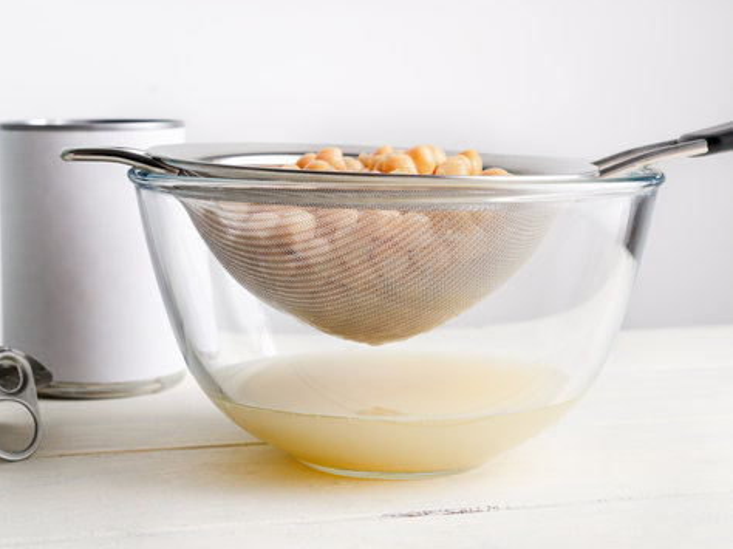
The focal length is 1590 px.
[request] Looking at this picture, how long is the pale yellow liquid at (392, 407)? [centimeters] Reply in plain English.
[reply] From one end to the other, the pale yellow liquid at (392, 407) is roughly 12.2 cm.
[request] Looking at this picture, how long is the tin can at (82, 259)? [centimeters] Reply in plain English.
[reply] From one end to the other, the tin can at (82, 259) is roughly 11.7 cm.
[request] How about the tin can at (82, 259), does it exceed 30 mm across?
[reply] Yes
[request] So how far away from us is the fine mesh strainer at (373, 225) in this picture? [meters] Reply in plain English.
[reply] The distance from the camera to the fine mesh strainer at (373, 225) is 0.527 m.
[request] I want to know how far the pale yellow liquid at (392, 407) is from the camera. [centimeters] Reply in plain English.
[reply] From the viewpoint of this photo, the pale yellow liquid at (392, 407) is 53.9 cm away.
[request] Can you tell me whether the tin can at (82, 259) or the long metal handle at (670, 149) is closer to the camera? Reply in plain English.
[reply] Looking at the tin can at (82, 259) and the long metal handle at (670, 149), what sits nearer the lens is the long metal handle.
